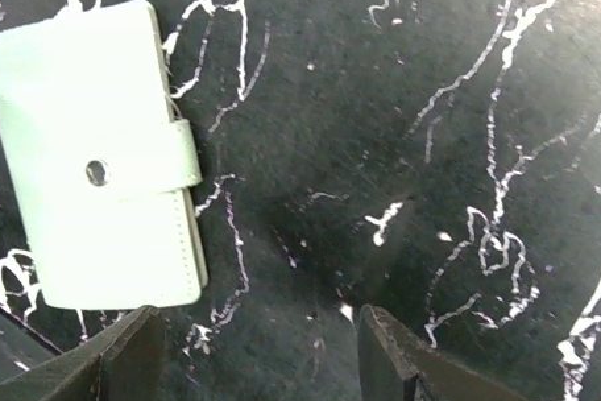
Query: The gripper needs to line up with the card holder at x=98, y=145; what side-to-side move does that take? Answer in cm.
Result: 5.8 cm to the left
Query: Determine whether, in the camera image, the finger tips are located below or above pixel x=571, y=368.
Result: above
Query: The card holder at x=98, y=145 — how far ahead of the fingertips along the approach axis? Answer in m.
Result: 0.077 m
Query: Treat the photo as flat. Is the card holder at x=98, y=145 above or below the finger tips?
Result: above
